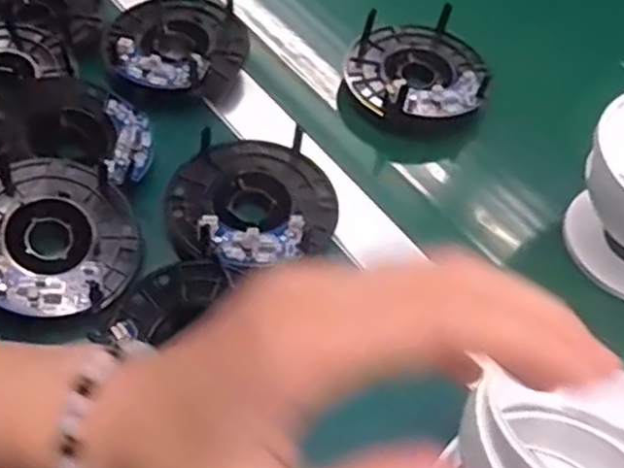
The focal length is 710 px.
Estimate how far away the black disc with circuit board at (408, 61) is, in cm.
51.2
